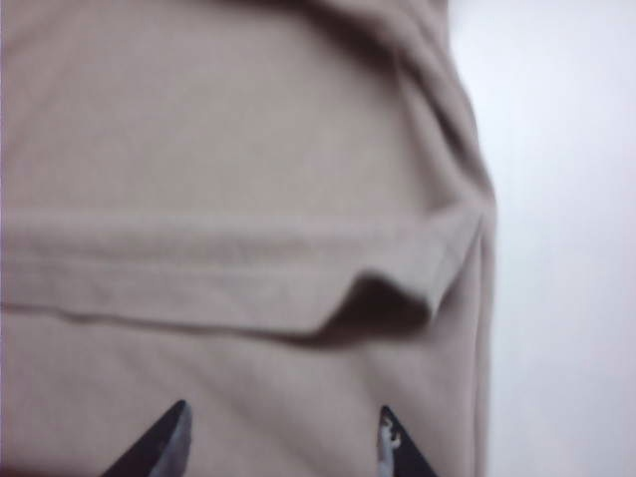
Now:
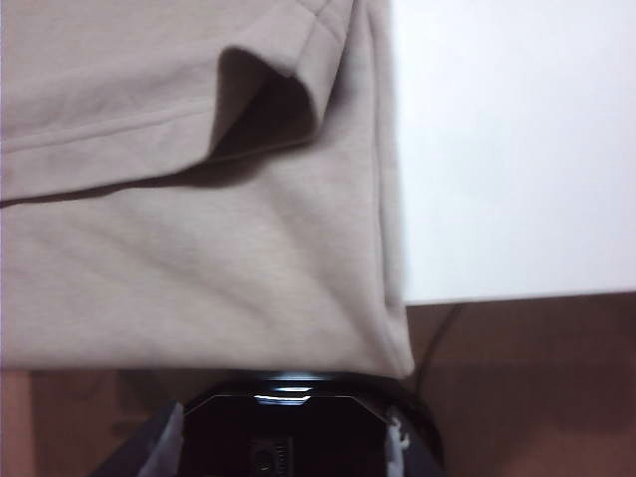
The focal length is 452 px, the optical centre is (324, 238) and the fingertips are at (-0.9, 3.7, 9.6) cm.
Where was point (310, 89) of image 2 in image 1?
[432, 310]
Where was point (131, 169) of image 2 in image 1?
[231, 317]
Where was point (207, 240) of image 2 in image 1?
[294, 402]
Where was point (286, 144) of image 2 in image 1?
[388, 330]
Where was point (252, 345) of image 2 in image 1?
out of view
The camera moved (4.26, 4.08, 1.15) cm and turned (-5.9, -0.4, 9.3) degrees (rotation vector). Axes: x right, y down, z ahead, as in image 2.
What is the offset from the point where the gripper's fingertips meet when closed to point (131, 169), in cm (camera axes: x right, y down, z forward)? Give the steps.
Same point in image 1: (231, 317)
Lens distortion: small
Without the rotation = (231, 317) rotated by (5.9, 0.4, -9.3) degrees = (246, 283)
Parallax in x = 246 - 131 = 115 px
Pixels from centre = 246 - 324 = -78 px
Depth = (focal length * move right - pixels from centre * move ahead) / parallax = (452 * 4.26 - (-78) * 1.15) / 115 = (1925.52 - (-89.7)) / 115 = 2015.22 / 115 = 17.5 cm
Right of the camera = (x - centre x) * depth / focal length = (131 - 324) * 17.5 / 452 = -7.5 cm
Down from the camera = (y - centre y) * depth / focal length = (169 - 238) * 17.5 / 452 = -2.7 cm
Offset = (right, down, depth) - fingertips = (-7.5, -2.7, 17.5) - (-0.9, 3.7, 9.6) = (-6.6, -6.4, 7.9) cm
Is that point where the fingertips would close? no
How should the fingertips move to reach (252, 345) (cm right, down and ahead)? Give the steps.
Same point in image 1: out of view, so can't triangulate
Depth by eye: about 15.4 cm
Right of the camera = (x - centre x) * depth / focal length = (252 - 324) * 15.4 / 452 = -2.5 cm
Down from the camera = (y - centre y) * depth / focal length = (345 - 238) * 15.4 / 452 = 3.6 cm
Offset = (right, down, depth) - fingertips = (-2.5, 3.6, 15.4) - (-0.9, 3.7, 9.6) = (-1.6, -0.1, 5.8) cm
Is that point where the fingertips would close? no
